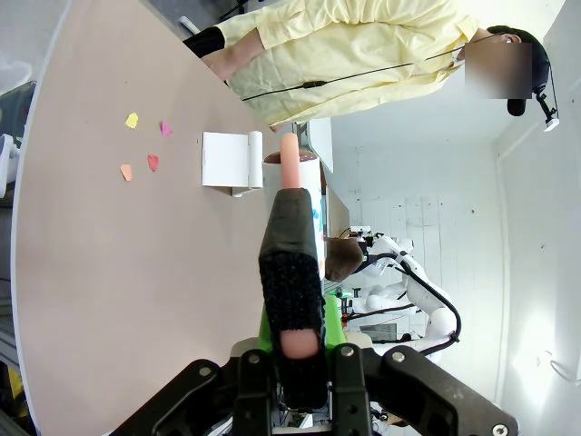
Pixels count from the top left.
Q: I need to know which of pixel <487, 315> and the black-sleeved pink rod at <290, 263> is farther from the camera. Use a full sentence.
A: In this photo, of pixel <487, 315> and the black-sleeved pink rod at <290, 263>, the more distant one is pixel <487, 315>.
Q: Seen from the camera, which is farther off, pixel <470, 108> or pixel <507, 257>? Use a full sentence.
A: Between pixel <470, 108> and pixel <507, 257>, the object deeper in the scene is pixel <507, 257>.
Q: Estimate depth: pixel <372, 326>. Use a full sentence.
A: Pixel <372, 326> appears at a camera distance of 3.0 m.
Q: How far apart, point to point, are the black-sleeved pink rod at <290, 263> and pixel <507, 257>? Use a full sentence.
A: A string stretched from the black-sleeved pink rod at <290, 263> to pixel <507, 257> would measure 4.0 m.
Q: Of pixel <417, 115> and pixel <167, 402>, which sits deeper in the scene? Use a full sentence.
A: Seen from the camera, of pixel <417, 115> and pixel <167, 402> the further one is pixel <417, 115>.
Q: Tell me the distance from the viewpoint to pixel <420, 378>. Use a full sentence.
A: The depth of pixel <420, 378> is 0.1 m.
